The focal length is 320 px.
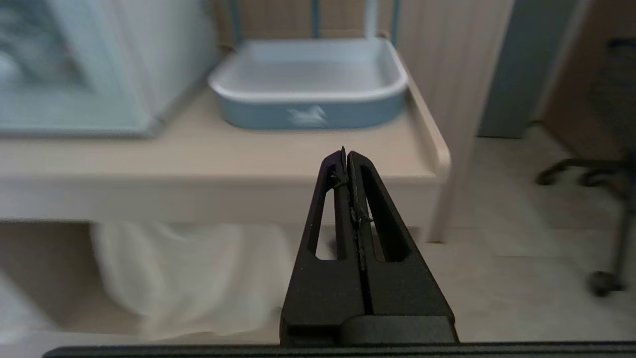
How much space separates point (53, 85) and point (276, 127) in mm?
341

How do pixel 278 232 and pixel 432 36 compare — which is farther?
pixel 432 36

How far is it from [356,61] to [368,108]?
31.2 centimetres

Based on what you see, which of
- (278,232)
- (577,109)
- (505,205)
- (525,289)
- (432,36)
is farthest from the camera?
(577,109)

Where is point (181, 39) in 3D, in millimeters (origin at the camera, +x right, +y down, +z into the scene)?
(-258, -265, 604)

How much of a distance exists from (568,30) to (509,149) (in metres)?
0.672

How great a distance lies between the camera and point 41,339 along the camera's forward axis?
820 mm

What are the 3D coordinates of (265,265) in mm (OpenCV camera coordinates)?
(-113, 186, 697)

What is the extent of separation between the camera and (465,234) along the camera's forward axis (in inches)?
57.71

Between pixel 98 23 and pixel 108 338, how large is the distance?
28.58 inches

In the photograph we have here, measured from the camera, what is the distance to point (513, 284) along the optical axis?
1261 mm

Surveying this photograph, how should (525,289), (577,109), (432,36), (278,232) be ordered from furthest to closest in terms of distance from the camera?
1. (577,109)
2. (525,289)
3. (432,36)
4. (278,232)

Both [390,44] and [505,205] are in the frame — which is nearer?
[390,44]

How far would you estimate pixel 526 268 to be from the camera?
1311mm

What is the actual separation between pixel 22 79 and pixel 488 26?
3.515 ft

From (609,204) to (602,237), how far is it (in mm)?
251

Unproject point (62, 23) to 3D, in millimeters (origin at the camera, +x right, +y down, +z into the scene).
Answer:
(-344, -211, 431)

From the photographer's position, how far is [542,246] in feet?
4.546

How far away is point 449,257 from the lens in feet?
4.521

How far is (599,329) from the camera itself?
112.5 cm

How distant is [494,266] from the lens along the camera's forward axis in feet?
4.357

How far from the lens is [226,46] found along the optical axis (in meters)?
0.797

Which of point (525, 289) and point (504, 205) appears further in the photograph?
point (504, 205)
